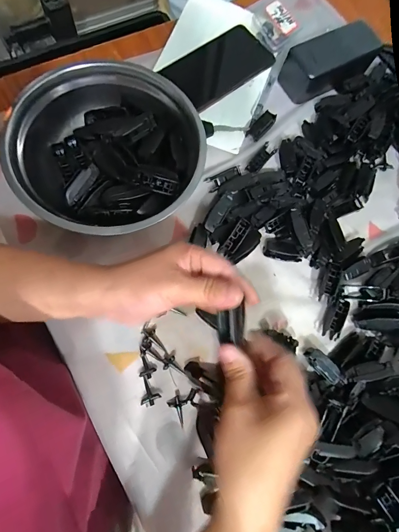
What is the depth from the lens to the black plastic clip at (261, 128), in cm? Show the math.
Opposite edges: (276, 114), (252, 140)
Real size parallel to the image plane ≈ 4.5 cm
Size in the image = √((276 − 252)² + (140 − 114)²) = 35 px
Focal length ≈ 310 px
Distance from the camera = focal length × real size / size in the image = 310 × 4.5 / 35 = 39.9 cm
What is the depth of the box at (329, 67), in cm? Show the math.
Opposite edges: (279, 85), (376, 35)
Real size parallel to the image plane ≈ 14.8 cm
Size in the image = √((376 − 279)² + (85 − 35)²) = 109 px
Distance from the camera = focal length × real size / size in the image = 310 × 14.8 / 109 = 42.1 cm
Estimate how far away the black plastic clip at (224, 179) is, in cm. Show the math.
Opposite edges: (203, 181), (239, 166)
Real size parallel to the image plane ≈ 4.7 cm
Size in the image = √((239 − 203)² + (181 − 166)²) = 39 px
Distance from the camera = focal length × real size / size in the image = 310 × 4.7 / 39 = 37.4 cm
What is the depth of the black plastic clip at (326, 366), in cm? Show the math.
Opposite edges: (307, 349), (340, 383)
Real size parallel to the image plane ≈ 5.2 cm
Size in the image = √((340 − 307)² + (383 − 349)²) = 47 px
Distance from the camera = focal length × real size / size in the image = 310 × 5.2 / 47 = 34.3 cm
